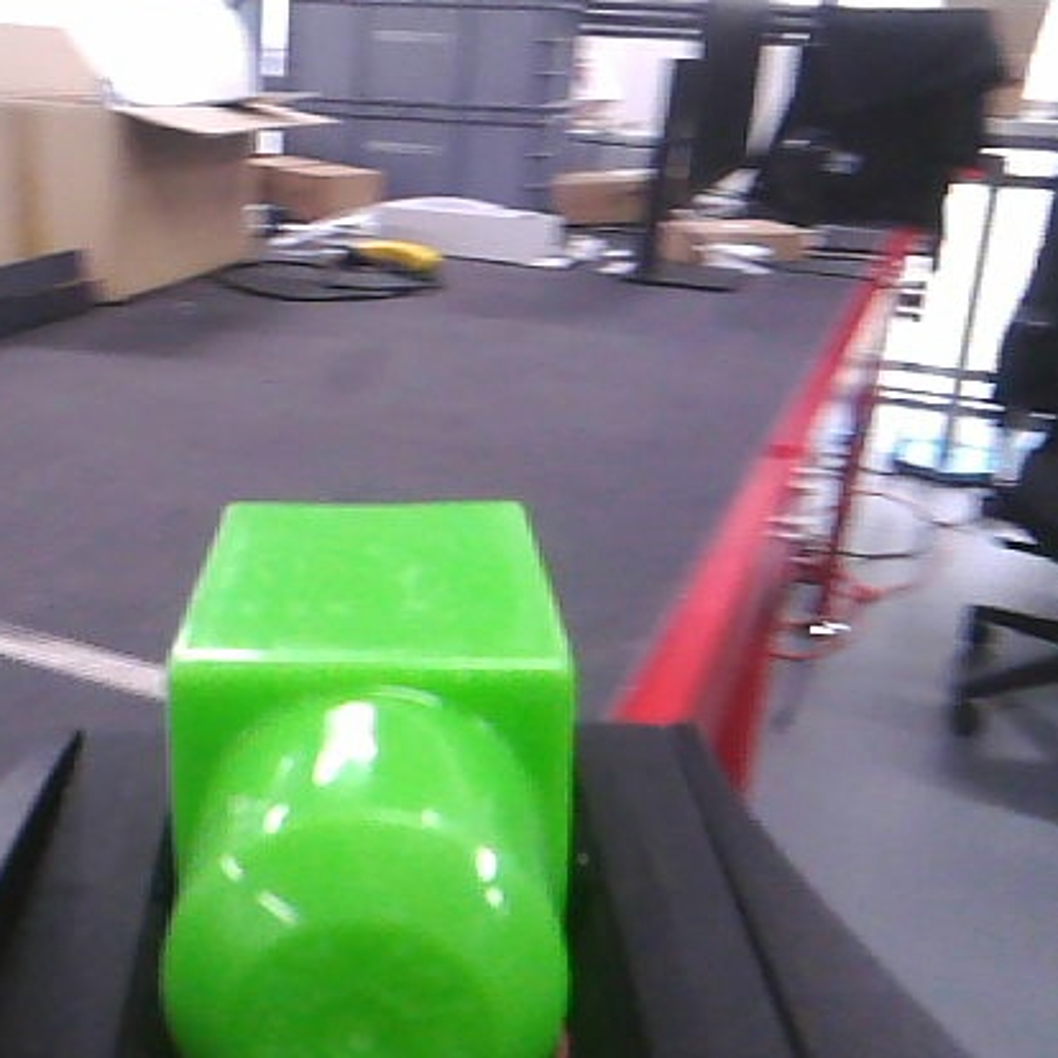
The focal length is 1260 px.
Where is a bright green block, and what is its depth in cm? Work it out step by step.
Location: (371, 670)
Endpoints: (175, 807), (568, 814)
Size in the image = √((568 − 175)² + (814 − 807)²) = 393 px
Real size ≈ 3.0 cm
Distance = focal length × real size / size in the image = 1260 × 3.0 / 393 = 9.6 cm
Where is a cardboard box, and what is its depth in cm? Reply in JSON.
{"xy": [139, 187], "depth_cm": 172.3}
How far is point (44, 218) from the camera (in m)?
1.690
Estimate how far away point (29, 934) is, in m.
0.090
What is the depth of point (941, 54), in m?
2.652
